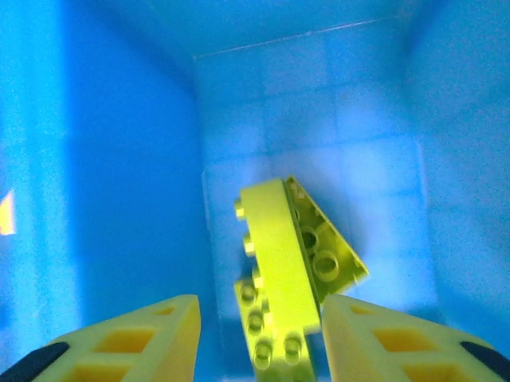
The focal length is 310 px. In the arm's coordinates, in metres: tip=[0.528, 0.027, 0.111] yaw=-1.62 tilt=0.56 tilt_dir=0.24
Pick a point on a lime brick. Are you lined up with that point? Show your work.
Lime brick: at (275, 263)
Where the gripper would land: (276, 283)
Gap right in the image ≈ 0.000 m
Gap up in the image ≈ 0.009 m
Image right, in the arm's axes = (cos(yaw), sin(yaw)) = (cos(-1.62), sin(-1.62)) = (-0.049, -0.999)
Image up, in the arm's axes = (-sin(yaw), cos(yaw)) = (0.999, -0.049)
Move = gap right · image right + gap up · image up = 0.000 · (-0.049, -0.999) + 0.009 · (0.999, -0.049) = (0.009, 0.000) m
New position = tip + move = (0.528, 0.027) + (0.009, 0.000) = (0.537, 0.027) m
Distance to move = √(0.009² + 0.000²) = 0.009 m
Lined up (within 0.02 m)? 0.009 < 0.02, so yes
